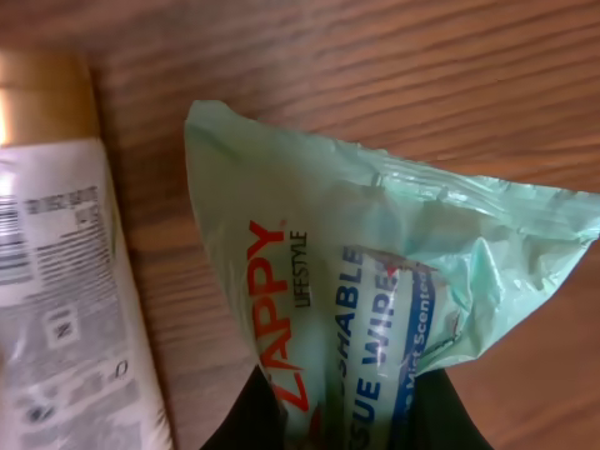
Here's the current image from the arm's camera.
Looking through the camera, the tube @ (50, 288) is about 0.128 m away.
The camera is separated from the spot at (194, 249) by 0.177 m.
The segment joining the tube @ (50, 288) and the spot at (419, 279) has a length of 0.112 m.
